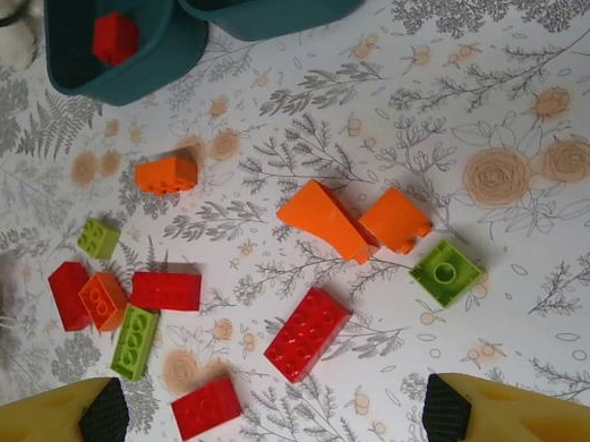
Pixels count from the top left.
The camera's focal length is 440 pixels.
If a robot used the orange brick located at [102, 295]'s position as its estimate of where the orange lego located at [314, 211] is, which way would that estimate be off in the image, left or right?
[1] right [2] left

2

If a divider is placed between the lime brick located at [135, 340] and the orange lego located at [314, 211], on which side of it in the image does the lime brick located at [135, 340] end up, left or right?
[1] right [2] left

2

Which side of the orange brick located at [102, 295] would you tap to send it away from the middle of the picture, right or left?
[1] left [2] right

2

